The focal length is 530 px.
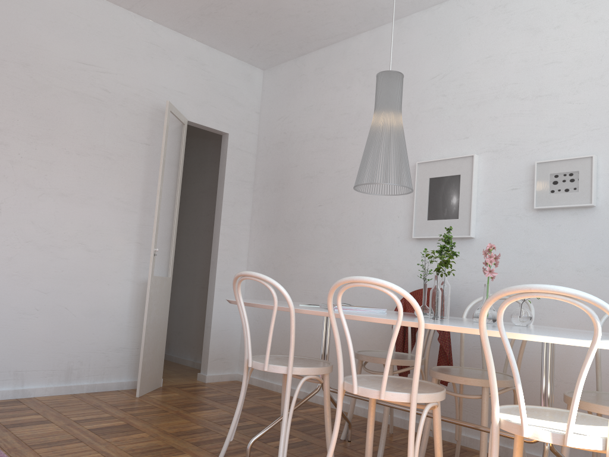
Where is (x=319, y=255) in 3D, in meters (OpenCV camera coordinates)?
(0.12, 0.14, 4.22)

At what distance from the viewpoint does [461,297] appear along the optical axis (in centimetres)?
330

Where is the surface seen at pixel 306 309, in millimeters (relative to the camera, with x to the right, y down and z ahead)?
(9, 314, 2323)

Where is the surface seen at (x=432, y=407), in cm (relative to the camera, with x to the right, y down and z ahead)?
(50, 66, 204)

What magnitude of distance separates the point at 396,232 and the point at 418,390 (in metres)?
1.83

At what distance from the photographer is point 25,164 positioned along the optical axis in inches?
140

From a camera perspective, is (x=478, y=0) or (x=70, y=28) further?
(x=70, y=28)

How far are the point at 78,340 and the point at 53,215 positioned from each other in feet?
2.99

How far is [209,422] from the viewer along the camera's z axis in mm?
3246

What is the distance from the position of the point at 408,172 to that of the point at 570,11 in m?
1.51

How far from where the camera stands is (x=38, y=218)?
3.62 metres

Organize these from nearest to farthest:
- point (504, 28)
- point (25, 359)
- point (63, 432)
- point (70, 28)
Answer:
point (63, 432) < point (504, 28) < point (25, 359) < point (70, 28)

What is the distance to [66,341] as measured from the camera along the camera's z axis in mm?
3734

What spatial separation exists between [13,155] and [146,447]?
2145 mm

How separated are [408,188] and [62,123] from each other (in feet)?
8.37

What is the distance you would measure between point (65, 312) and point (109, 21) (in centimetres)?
219

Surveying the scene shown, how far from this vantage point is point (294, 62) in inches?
187

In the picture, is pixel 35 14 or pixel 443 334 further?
pixel 35 14

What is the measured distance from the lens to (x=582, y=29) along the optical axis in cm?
297

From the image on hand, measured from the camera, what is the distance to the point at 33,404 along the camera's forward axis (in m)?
3.36

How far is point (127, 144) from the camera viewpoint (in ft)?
13.4

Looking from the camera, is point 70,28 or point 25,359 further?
point 70,28

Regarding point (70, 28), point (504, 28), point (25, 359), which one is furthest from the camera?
point (70, 28)
